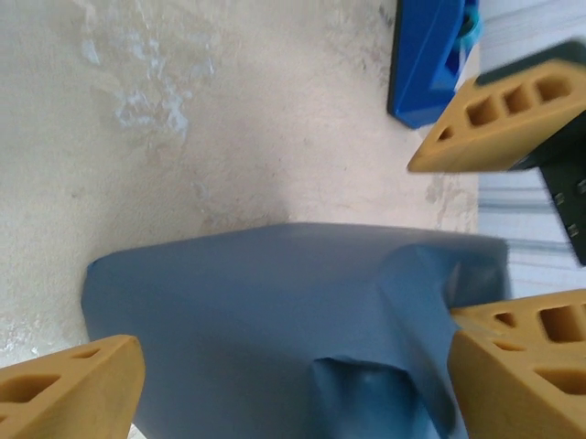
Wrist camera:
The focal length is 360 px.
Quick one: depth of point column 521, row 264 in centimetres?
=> Point column 521, row 264 has a depth from the camera of 65.4 cm.
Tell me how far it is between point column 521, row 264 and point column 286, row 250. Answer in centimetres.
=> The distance of point column 521, row 264 from point column 286, row 250 is about 65.9 cm.
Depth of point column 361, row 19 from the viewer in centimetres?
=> The estimated depth of point column 361, row 19 from the camera is 34.1 cm.
